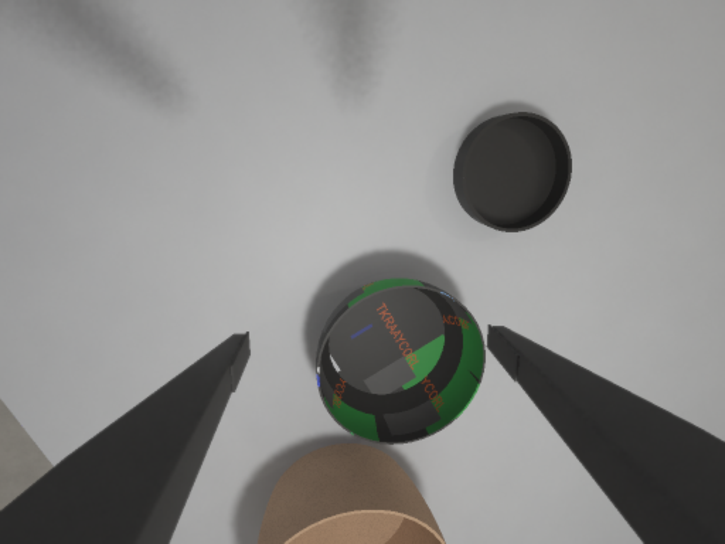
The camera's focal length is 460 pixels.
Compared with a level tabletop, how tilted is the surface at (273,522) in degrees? 85°.
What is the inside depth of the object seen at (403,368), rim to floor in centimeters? 4.7 cm.
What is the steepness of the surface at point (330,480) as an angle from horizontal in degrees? 86°.
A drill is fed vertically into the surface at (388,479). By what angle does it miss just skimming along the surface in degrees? 5°.
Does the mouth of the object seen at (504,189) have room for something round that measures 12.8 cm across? No.
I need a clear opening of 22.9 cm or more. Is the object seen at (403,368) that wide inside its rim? No.
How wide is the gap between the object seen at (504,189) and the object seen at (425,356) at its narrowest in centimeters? 5.6 cm.
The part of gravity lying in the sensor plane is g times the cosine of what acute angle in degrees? 72°.
